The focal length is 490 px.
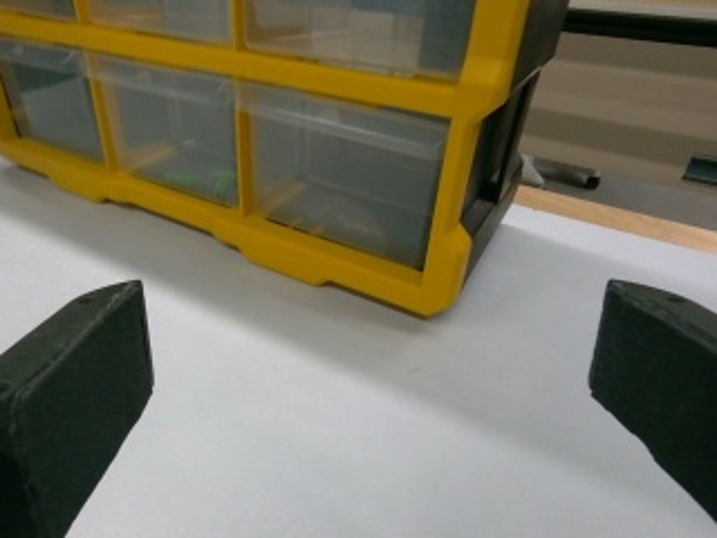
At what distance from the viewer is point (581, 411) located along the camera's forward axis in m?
0.217

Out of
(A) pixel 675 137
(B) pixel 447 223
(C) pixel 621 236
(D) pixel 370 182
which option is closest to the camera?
(B) pixel 447 223

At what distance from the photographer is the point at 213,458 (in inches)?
7.19

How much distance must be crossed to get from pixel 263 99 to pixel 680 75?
1150 millimetres

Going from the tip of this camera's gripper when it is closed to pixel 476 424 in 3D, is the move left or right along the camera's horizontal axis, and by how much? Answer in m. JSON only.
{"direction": "right", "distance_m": 0.047}

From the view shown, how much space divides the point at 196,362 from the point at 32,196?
232 mm

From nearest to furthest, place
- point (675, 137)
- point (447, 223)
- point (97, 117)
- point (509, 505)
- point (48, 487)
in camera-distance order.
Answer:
point (48, 487), point (509, 505), point (447, 223), point (97, 117), point (675, 137)

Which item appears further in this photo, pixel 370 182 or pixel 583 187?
pixel 583 187

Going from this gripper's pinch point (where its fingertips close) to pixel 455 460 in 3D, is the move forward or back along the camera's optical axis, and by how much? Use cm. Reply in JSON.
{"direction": "forward", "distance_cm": 7.8}

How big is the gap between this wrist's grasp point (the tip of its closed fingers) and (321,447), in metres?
0.103

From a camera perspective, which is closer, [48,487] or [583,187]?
[48,487]

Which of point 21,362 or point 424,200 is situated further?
point 424,200

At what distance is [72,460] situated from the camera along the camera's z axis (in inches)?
2.59

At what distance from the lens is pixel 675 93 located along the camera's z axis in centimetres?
109.1

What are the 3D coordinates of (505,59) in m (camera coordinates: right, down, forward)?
(0.055, -0.079, 0.186)

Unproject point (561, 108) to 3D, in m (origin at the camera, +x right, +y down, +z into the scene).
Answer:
(0.486, -0.387, 1.201)

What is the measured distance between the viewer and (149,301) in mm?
258

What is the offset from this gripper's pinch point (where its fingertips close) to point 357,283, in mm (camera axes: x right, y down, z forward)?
(-3, 1, 150)

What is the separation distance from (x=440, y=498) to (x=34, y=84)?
378mm

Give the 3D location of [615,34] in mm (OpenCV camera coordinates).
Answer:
(444, -407, 869)

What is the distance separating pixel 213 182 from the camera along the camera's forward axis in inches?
11.80

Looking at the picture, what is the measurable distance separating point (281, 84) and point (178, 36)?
7.7cm

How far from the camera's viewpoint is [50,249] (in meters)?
0.292

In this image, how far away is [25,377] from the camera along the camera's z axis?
0.192 feet

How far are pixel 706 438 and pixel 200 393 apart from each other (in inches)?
7.18

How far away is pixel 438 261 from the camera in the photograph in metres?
0.235

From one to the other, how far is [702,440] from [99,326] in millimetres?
92
